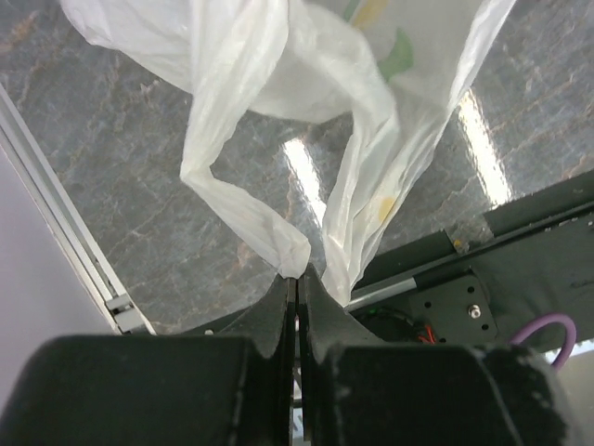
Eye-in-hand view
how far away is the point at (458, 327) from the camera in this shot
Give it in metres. Approximately 0.337 m
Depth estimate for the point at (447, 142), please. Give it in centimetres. Approximately 30.7 cm
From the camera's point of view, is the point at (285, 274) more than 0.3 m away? Nope
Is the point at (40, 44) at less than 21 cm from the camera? Nope
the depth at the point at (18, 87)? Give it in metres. Approximately 0.338 m
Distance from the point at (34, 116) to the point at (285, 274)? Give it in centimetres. Approximately 34.9 cm
